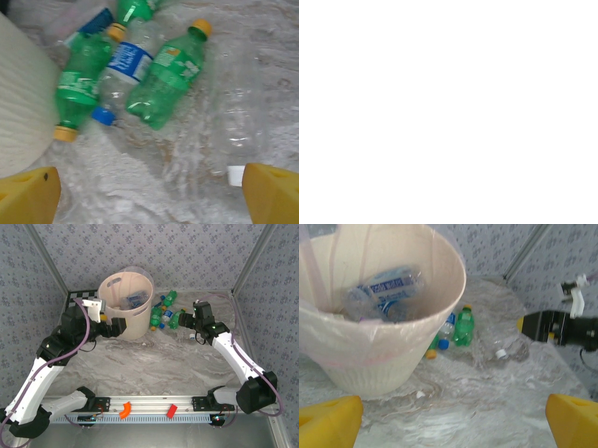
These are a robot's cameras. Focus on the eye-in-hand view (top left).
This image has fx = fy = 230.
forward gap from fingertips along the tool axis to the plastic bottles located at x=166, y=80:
0.188 metres.
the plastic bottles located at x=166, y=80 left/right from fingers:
Right by 0.020 metres.
